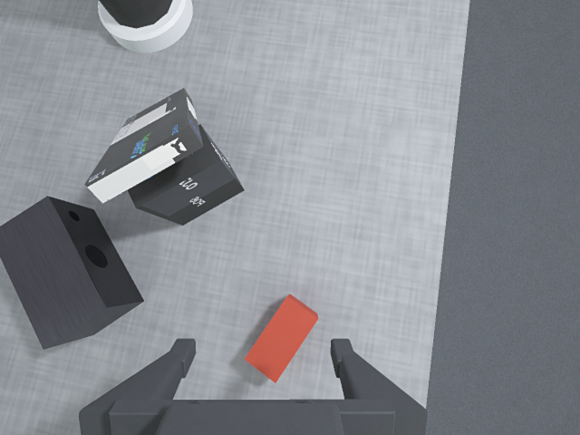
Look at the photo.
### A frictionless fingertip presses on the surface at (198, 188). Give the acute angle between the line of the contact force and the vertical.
Around 90 deg

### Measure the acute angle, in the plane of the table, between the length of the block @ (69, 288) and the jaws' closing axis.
Around 56 deg

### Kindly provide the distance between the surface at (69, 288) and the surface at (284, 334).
Around 6.3 inches

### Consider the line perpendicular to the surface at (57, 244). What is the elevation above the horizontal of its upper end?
Around 90 deg

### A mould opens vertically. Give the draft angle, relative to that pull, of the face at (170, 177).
Around 90 deg

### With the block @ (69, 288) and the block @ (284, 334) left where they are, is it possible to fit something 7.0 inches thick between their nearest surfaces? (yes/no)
No

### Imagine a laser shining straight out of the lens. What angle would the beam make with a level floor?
Around 79 deg

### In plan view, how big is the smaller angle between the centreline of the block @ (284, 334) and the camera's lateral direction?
Around 55 deg

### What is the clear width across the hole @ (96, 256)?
Around 0.9 inches

